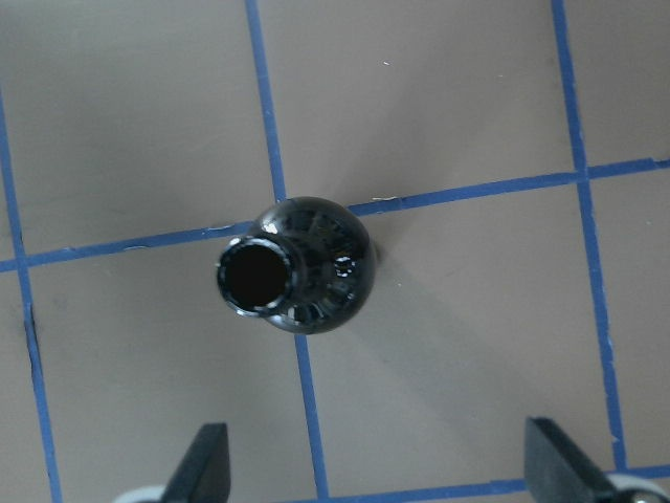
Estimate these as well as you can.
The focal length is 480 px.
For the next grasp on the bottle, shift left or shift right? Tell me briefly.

Left.

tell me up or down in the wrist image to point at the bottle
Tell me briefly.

Up, as the camera sees it.

